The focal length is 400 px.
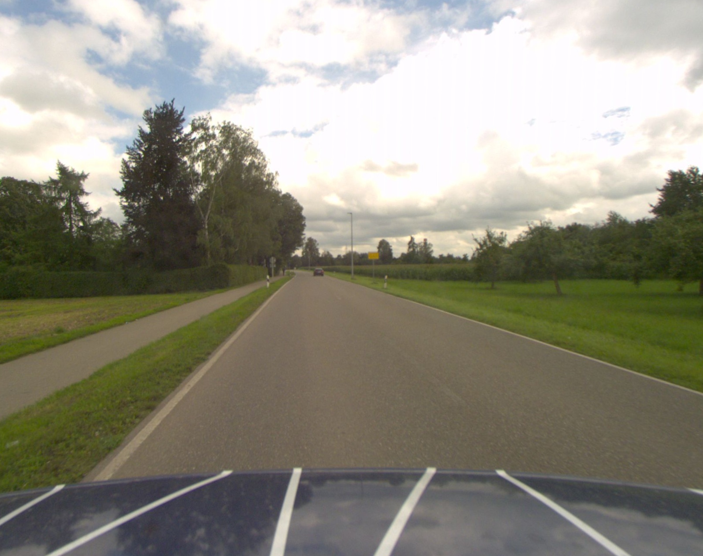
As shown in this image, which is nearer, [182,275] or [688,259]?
[688,259]

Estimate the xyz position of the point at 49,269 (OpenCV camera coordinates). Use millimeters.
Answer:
(-33493, -911, 39419)

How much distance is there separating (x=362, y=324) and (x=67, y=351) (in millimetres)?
8079

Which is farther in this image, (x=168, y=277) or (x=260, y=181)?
(x=260, y=181)

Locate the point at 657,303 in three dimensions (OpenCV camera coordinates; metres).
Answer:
(16.02, 1.35, 23.75)

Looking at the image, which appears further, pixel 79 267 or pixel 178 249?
pixel 79 267

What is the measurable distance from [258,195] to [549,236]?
125 feet

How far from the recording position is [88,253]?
144ft

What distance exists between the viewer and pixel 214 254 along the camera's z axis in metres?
48.1

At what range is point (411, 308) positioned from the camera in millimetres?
15825

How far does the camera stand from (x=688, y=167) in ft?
190

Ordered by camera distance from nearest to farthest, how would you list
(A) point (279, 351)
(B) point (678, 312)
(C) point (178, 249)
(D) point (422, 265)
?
(A) point (279, 351), (B) point (678, 312), (C) point (178, 249), (D) point (422, 265)

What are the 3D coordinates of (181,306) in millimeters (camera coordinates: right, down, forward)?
(-9806, 1591, 21437)

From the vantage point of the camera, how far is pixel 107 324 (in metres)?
14.6

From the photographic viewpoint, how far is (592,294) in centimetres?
3215

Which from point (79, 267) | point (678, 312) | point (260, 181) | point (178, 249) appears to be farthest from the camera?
point (260, 181)

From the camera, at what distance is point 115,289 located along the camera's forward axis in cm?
3752

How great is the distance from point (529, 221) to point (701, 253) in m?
12.0

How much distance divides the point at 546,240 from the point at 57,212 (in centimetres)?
4593

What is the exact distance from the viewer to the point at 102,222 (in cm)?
4625

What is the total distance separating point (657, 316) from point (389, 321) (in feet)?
43.3

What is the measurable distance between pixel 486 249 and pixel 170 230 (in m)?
30.0

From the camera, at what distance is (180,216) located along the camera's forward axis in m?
37.9
